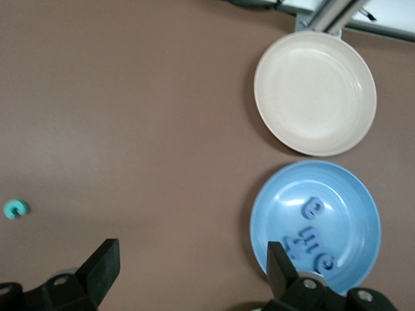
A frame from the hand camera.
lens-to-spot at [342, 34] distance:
429 mm
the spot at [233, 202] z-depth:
378 mm
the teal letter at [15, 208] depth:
343 mm
